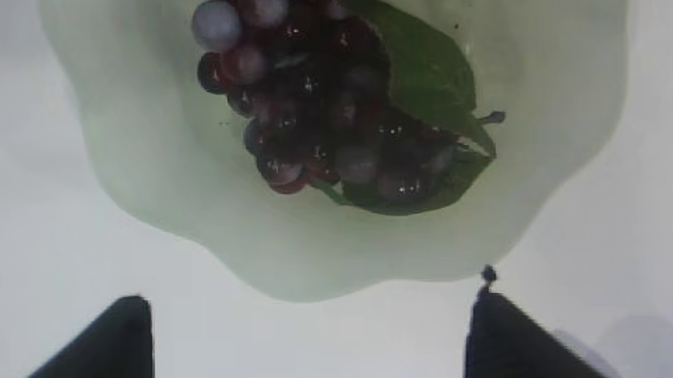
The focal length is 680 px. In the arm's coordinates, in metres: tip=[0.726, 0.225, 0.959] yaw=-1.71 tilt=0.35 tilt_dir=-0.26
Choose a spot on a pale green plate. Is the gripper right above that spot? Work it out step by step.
Pale green plate: pixel (548, 18)
Spot straight below the gripper: (287, 233)
Error right in the image ≈ 0.109 m
Error up in the image ≈ 0.089 m
Image right, in the arm's axes = (cos(yaw), sin(yaw)) = (cos(-1.71), sin(-1.71)) = (-0.139, -0.990)
Image up, in the arm's axes = (-sin(yaw), cos(yaw)) = (0.990, -0.139)
Move = error right × image right + error up × image up = 0.109 × (-0.139, -0.990) + 0.089 × (0.990, -0.139) = (0.073, -0.120) m
New position = tip + move = (0.726, 0.225) + (0.073, -0.120) = (0.799, 0.105) m
Distance to move = √(0.073² + (-0.120)²) = 0.140 m
Lined up (within 0.02 m)? 0.140 ≥ 0.02, so no
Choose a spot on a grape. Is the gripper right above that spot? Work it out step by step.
Grape: pixel (310, 34)
Spot straight below the gripper: (287, 233)
Error right in the image ≈ 0.008 m
Error up in the image ≈ 0.077 m
Image right, in the arm's axes = (cos(yaw), sin(yaw)) = (cos(-1.71), sin(-1.71)) = (-0.139, -0.990)
Image up, in the arm's axes = (-sin(yaw), cos(yaw)) = (0.990, -0.139)
Move = error right × image right + error up × image up = 0.008 × (-0.139, -0.990) + 0.077 × (0.990, -0.139) = (0.075, -0.019) m
New position = tip + move = (0.726, 0.225) + (0.075, -0.019) = (0.801, 0.206) m
Distance to move = √(0.075² + (-0.019)²) = 0.077 m
Lined up (within 0.02 m)? 0.077 ≥ 0.02, so no
